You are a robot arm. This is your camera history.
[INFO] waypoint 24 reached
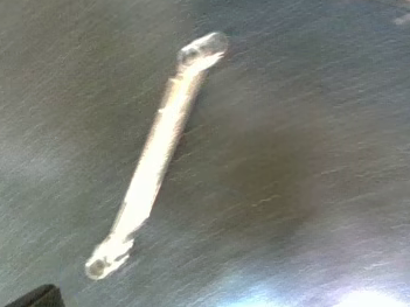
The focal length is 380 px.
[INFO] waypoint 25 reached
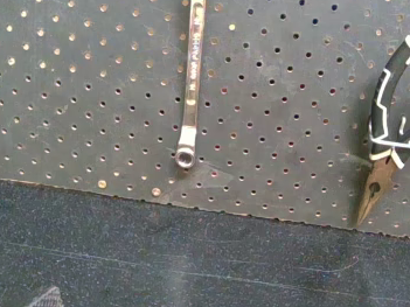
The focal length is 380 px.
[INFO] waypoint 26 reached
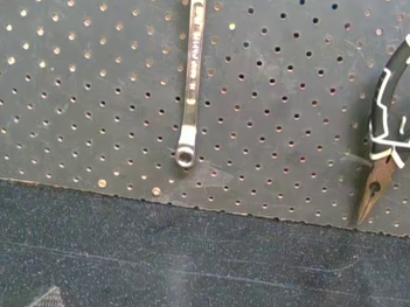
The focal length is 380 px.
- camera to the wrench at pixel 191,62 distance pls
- roughly 12.3 inches
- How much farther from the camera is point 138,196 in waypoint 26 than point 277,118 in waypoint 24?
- 3.1 inches
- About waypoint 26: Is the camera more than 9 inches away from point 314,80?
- yes
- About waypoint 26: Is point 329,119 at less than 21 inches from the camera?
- yes
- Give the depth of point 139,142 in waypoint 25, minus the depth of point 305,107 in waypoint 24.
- 2.3 inches
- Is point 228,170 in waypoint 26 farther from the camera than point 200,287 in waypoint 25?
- yes
